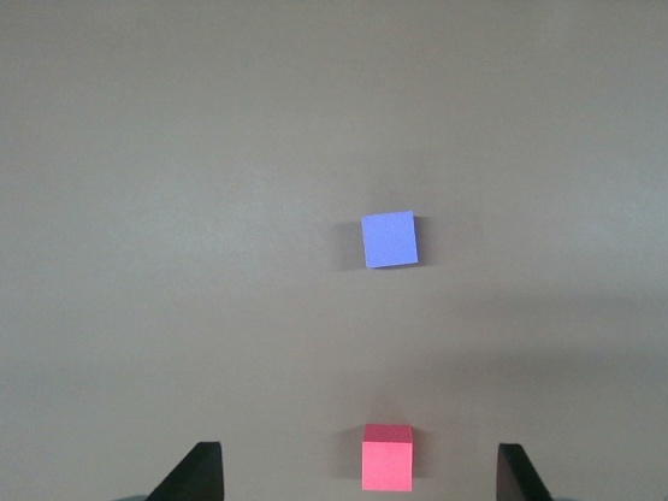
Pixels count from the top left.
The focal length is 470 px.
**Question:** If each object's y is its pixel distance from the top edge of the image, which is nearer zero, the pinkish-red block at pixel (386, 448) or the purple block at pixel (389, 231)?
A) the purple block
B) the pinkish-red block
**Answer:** A

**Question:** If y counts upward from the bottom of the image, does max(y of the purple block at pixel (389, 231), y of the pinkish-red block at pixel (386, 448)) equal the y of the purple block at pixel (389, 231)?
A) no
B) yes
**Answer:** B

